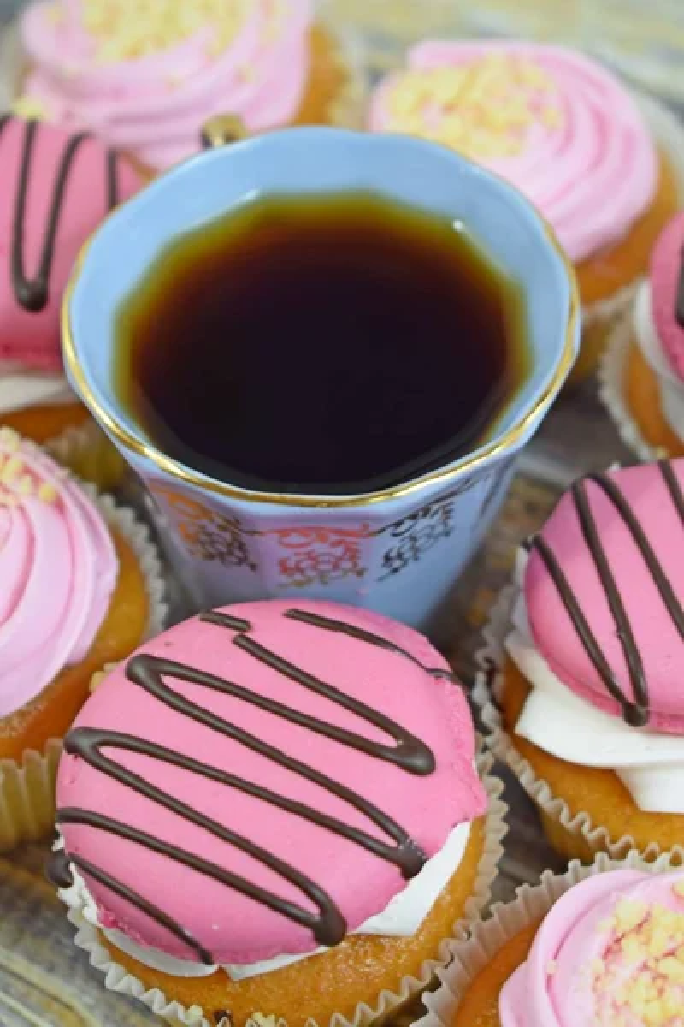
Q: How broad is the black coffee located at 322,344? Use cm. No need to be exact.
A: about 7 cm
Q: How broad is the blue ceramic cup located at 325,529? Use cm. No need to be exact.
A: about 8 cm
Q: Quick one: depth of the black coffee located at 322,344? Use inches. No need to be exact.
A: about 12 in
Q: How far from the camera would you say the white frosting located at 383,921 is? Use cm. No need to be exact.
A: about 28 cm
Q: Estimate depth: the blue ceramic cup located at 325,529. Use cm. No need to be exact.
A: about 28 cm
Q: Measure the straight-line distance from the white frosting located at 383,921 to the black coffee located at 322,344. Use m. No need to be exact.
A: about 0.09 m
